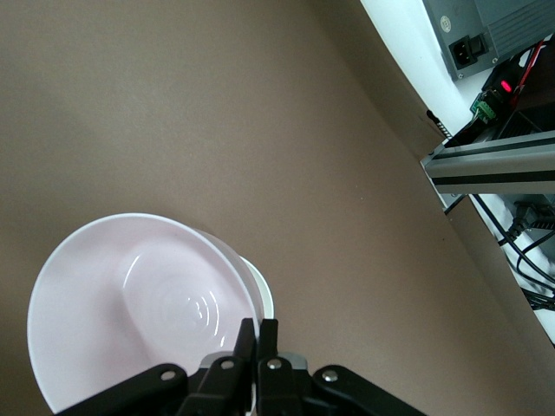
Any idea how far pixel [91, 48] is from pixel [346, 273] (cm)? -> 31.7 cm
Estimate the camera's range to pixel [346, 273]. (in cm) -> 36.2 cm
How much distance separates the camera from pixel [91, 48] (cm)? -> 27.7 cm
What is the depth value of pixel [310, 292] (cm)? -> 35.0 cm
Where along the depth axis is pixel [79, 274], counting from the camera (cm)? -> 18.0 cm
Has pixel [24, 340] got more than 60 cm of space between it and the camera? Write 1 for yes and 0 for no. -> 0
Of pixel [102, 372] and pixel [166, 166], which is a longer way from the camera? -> pixel [166, 166]
